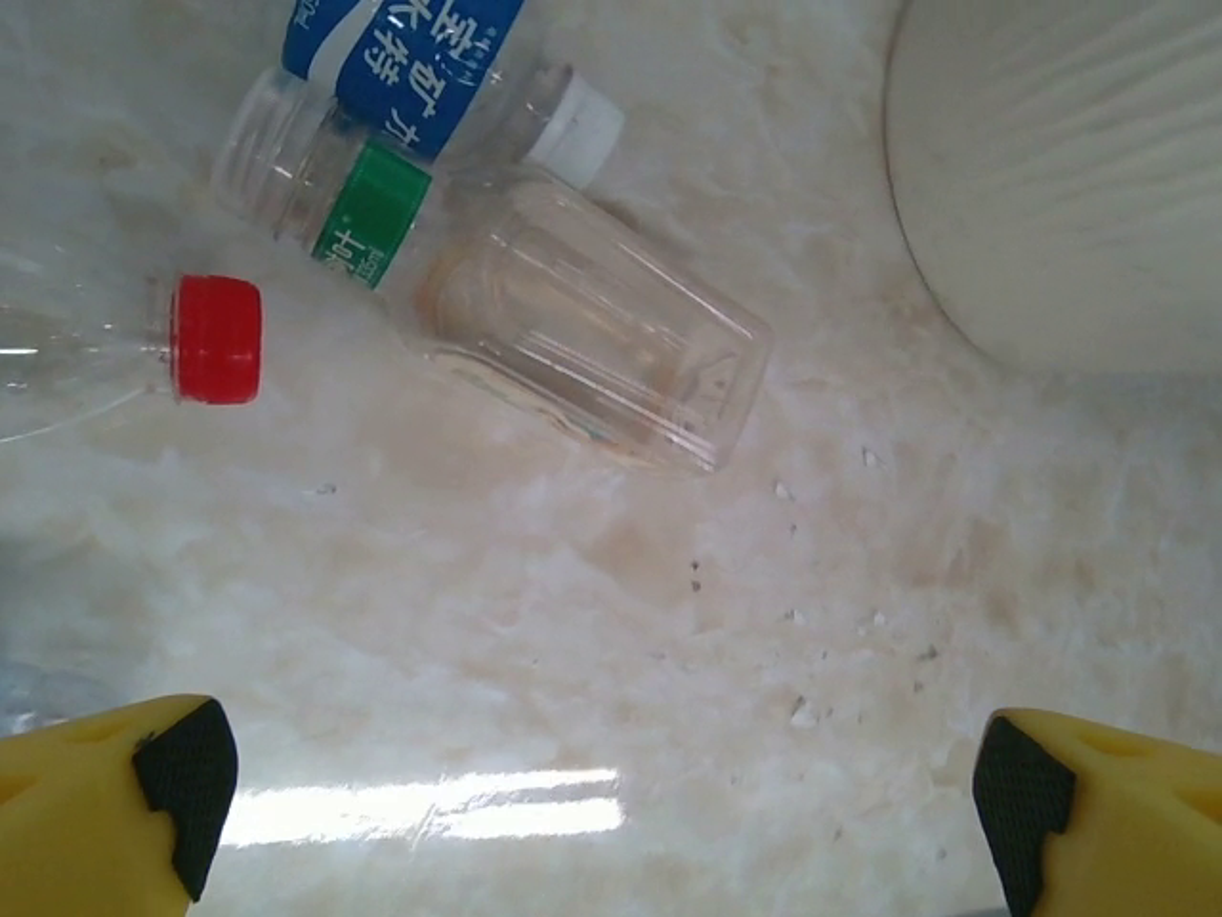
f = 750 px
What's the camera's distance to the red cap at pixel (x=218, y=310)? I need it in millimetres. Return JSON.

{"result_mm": 180}

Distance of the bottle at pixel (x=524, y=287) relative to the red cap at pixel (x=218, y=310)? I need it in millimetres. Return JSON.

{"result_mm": 107}

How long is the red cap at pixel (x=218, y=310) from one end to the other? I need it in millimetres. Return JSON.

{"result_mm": 31}

